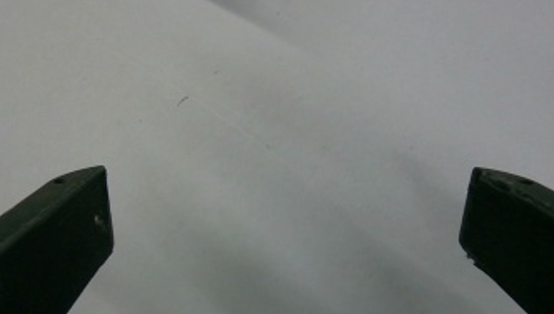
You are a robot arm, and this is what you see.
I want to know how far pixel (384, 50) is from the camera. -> The depth is 15.8 centimeters.
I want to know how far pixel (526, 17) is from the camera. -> The depth is 16.3 centimeters.
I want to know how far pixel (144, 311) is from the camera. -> The depth is 11.7 centimeters.
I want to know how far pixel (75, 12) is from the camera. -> The depth is 17.4 centimeters.
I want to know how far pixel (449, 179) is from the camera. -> The depth is 13.4 centimeters.
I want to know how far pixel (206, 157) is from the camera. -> The depth is 14.0 centimeters.
